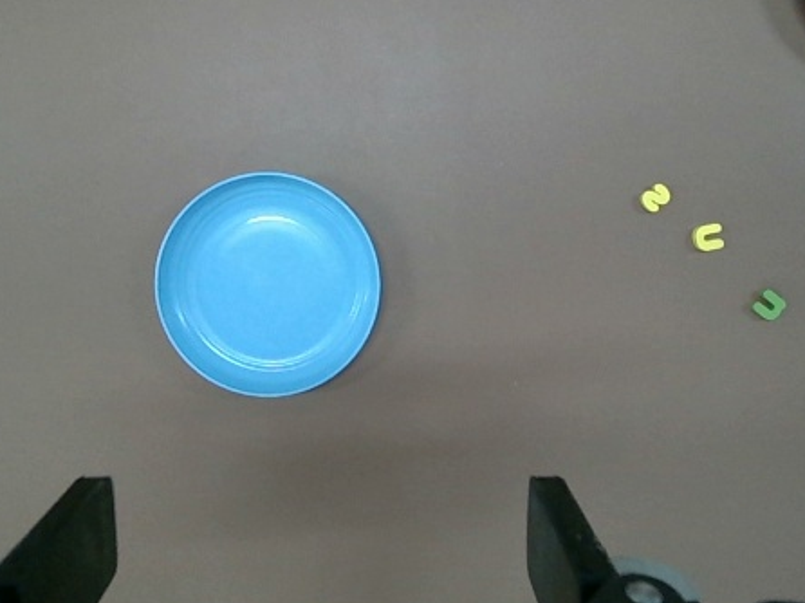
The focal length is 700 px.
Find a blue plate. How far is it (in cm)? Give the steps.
Position in the image: (268, 264)
Edges: (268, 172), (268, 396)
Span in pixels = 396 − 172 = 224 px
Actual span ≈ 19.9 cm
Depth = focal length × actual span ÷ span in pixels = 700 × 19.9 ÷ 224 = 62.2 cm
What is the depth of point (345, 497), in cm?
64.4
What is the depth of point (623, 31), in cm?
62.2
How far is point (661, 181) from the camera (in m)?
0.628
